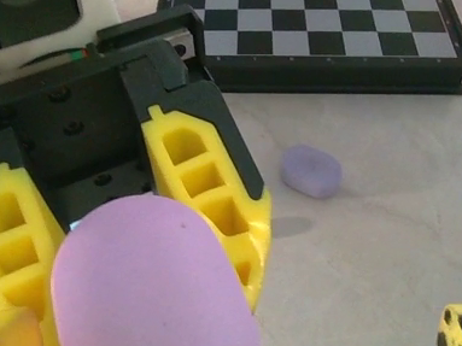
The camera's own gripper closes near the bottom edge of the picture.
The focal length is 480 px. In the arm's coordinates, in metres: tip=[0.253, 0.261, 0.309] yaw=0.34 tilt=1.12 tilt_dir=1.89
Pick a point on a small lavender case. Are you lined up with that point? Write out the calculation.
Small lavender case: pixel (311, 171)
Going straight down, the gripper lands at: (237, 344)
Error right in the image ≈ 0.081 m
Error up in the image ≈ 0.230 m
Image right, in the arm's axes = (cos(yaw), sin(yaw)) = (cos(0.34), sin(0.34)) = (0.943, 0.333)
Image up, in the arm's axes = (-sin(yaw), cos(yaw)) = (-0.333, 0.943)
Move = error right × image right + error up × image up = 0.081 × (0.943, 0.333) + 0.230 × (-0.333, 0.943) = (0.000, 0.244) m
Target = tip + move = (0.253, 0.261) + (0.000, 0.244) = (0.253, 0.505) m
Distance to move = √(0.000² + 0.244²) = 0.244 m
Lined up (within 0.02 m)? 0.244 ≥ 0.02, so no
